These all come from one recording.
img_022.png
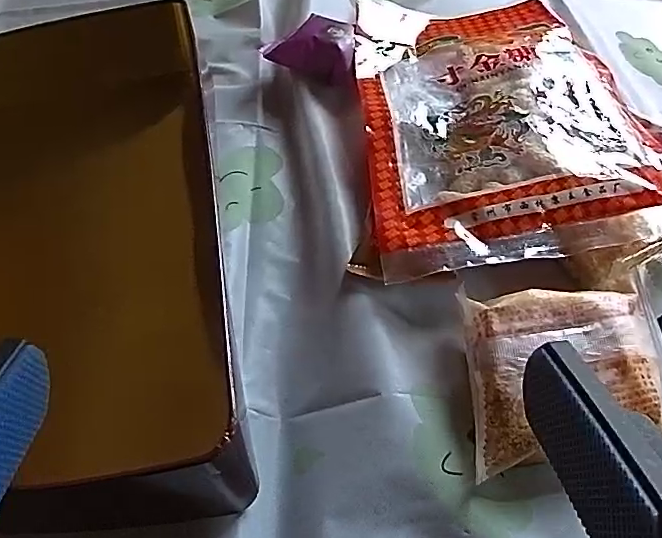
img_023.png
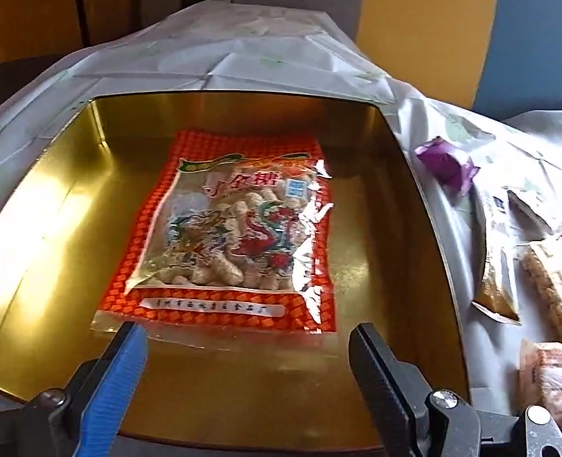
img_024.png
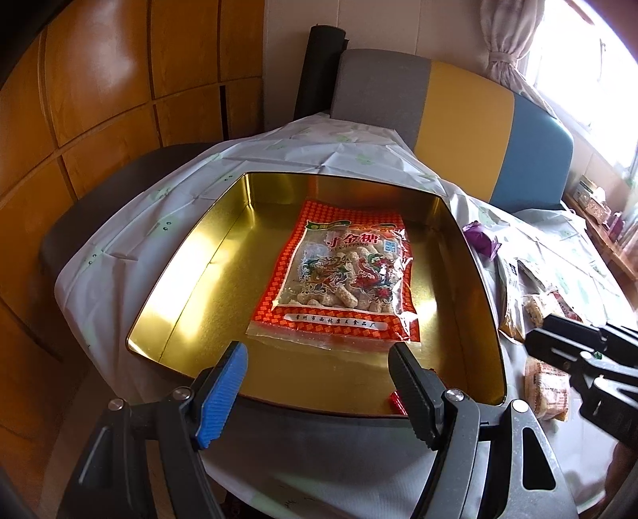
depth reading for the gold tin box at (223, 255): 0.265 m.
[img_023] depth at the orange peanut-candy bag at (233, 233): 0.221 m.
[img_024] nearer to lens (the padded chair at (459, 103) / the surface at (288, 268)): The surface at (288, 268).
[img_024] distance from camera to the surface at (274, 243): 0.282 m.
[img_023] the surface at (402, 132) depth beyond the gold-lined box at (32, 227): 0.136 m.
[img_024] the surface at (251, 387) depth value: 0.171 m.
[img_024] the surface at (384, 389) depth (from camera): 0.172 m.
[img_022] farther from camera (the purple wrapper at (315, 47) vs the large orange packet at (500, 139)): The purple wrapper.
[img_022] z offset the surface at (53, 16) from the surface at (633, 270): 0.178 m.
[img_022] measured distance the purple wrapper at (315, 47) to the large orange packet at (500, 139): 0.126 m.
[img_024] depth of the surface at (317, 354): 0.191 m.
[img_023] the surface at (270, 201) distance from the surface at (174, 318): 0.101 m.
